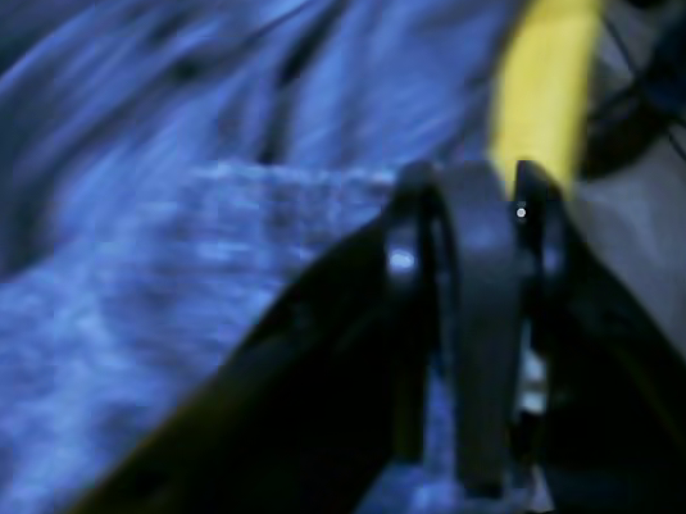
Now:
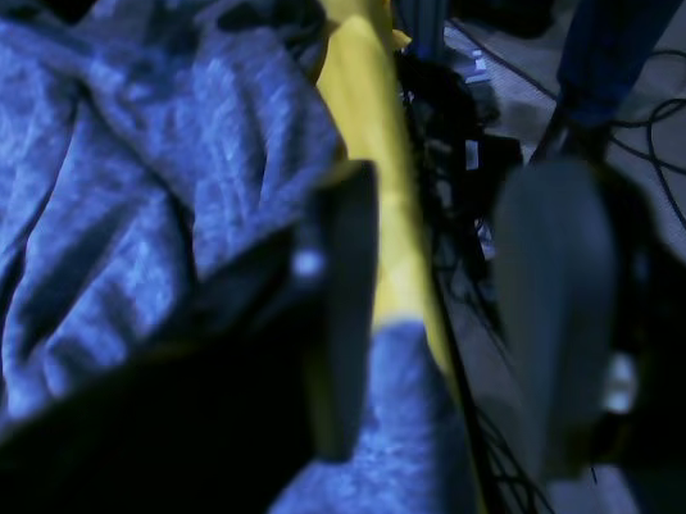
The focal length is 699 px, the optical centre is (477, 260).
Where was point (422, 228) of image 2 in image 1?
[597, 0]
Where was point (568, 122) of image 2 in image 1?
[641, 95]
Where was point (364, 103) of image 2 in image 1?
out of view
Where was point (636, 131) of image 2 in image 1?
out of view
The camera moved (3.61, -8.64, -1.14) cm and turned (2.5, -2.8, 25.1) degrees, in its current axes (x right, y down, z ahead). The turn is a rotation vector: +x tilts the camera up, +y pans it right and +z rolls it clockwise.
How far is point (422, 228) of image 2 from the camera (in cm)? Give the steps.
Same point in image 1: (597, 0)
Lens distortion: small
Corrected for the turn = (597, 0) rotated by (-2.5, 2.8, -25.1) degrees = (515, -1)
Parallax in y = -1 - 228 = -229 px
Pixels from centre = -1 - 260 = -261 px
Depth = (focal length · move down - pixels from centre · move ahead) / parallax = (699 · (-8.64) - (-261) · (-1.14)) / (-229) = (-6039.36 - 297.54) / (-229) = -6336.9 / (-229) = 27.7 cm
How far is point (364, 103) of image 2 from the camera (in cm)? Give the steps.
Same point in image 1: out of view, so can't triangulate
Depth by eye ≈ 28.7 cm
